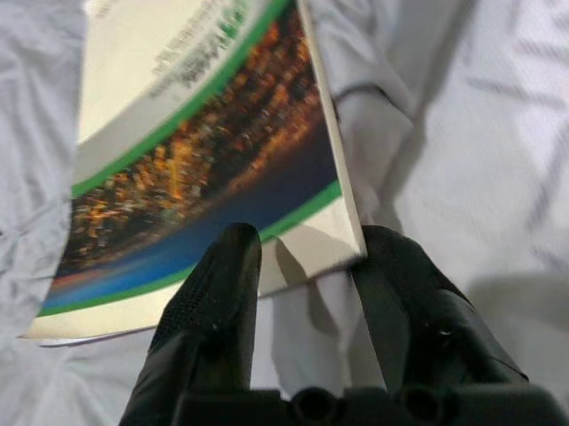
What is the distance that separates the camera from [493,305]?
131mm

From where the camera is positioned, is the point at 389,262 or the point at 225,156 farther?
the point at 225,156

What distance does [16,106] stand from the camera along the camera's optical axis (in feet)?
1.154

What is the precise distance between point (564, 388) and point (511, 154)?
0.275 feet

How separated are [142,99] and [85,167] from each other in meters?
0.064

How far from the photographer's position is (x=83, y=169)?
22.5cm

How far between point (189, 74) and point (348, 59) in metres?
0.090

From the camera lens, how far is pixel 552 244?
0.409 ft

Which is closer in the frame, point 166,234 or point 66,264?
point 166,234

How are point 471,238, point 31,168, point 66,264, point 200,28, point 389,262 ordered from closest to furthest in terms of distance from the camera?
point 389,262
point 471,238
point 200,28
point 66,264
point 31,168

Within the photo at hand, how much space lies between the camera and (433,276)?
0.237ft

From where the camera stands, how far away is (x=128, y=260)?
0.178 meters

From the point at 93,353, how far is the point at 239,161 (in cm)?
13.1

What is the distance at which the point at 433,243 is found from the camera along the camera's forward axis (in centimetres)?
14.0

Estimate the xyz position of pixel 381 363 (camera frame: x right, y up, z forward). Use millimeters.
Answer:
(22, -34, 81)

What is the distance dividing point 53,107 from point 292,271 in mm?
301

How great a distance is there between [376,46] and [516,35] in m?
0.063

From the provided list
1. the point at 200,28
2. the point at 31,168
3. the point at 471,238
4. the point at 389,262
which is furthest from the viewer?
the point at 31,168

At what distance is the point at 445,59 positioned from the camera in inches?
5.52

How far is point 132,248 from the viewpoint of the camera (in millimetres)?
178

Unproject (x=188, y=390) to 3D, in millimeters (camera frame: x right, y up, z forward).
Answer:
(-16, -30, 60)

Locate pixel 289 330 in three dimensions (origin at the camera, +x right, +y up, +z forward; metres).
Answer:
(0.002, -0.038, 0.115)
